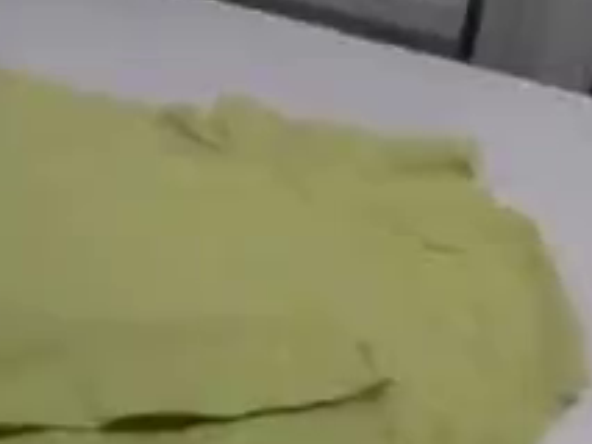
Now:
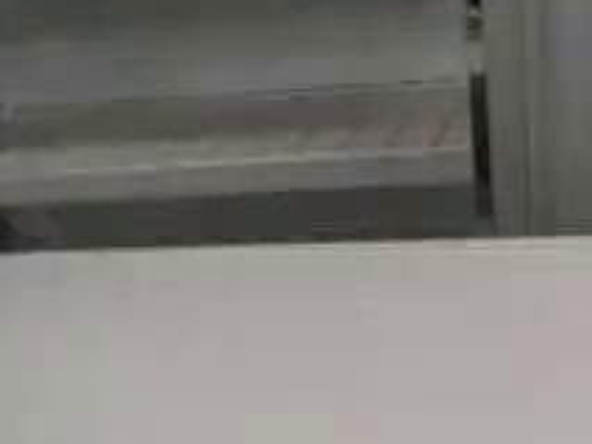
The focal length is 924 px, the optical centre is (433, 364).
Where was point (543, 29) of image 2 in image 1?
out of view
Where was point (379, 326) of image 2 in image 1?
[359, 95]
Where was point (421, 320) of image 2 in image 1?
[393, 101]
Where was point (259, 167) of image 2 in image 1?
out of view
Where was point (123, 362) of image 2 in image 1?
[142, 62]
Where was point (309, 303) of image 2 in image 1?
[304, 66]
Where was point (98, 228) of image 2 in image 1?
out of view
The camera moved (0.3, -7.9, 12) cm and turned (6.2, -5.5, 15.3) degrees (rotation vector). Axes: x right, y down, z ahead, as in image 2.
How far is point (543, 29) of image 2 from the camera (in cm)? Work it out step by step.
In image 1: out of view, so can't triangulate
Estimated depth: about 143.7 cm
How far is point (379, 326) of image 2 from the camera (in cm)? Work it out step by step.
In image 1: (359, 95)
Lens distortion: small
Corrected for the turn = (359, 95) rotated by (-6.2, 5.5, -15.3) degrees = (394, 217)
Disparity in y = 217 - 326 = -109 px
Pixels from centre = 217 - 364 = -147 px
Depth = (focal length * move down - pixels from centre * move ahead) / disparity = (924 * (-7.9) - (-147) * 12) / (-109) = (-7299.6 - (-1764)) / (-109) = -5535.6 / (-109) = 50.8 cm
